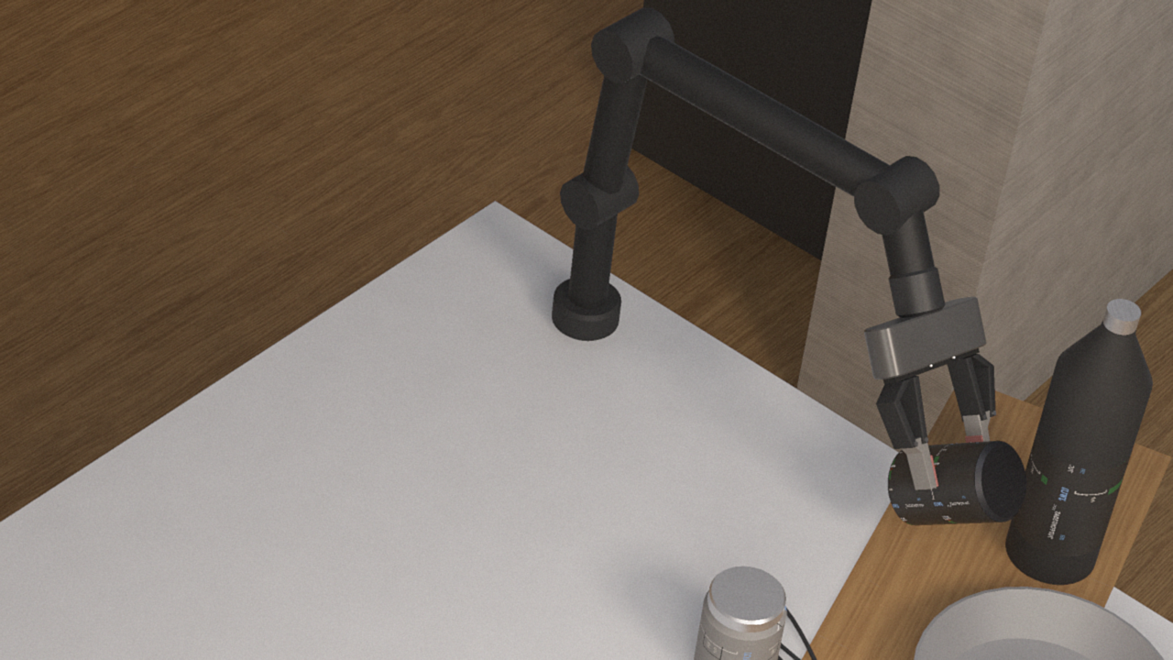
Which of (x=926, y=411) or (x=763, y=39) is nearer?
(x=926, y=411)

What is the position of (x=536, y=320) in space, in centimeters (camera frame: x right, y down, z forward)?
(-5.2, -1.0, 261.7)

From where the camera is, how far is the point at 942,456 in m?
2.300

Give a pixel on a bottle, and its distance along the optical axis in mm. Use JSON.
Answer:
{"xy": [1081, 450], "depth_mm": 2280}

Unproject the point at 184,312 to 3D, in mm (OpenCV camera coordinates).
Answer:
(-623, -28, 3913)

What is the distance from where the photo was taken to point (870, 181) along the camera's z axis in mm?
2276

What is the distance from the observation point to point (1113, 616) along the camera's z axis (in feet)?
7.587

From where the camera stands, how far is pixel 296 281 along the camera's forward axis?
3.988 m

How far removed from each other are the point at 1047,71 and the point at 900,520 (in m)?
1.047

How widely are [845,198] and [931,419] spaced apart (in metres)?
0.360

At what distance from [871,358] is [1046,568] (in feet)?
0.960

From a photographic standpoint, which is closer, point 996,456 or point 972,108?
point 996,456

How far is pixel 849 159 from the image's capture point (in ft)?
7.526

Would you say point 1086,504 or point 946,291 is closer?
point 1086,504

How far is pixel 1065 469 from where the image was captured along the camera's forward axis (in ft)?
7.554

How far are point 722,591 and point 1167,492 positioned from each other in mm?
1755

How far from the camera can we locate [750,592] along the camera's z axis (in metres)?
2.220

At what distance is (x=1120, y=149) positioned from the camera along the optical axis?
368.3 cm
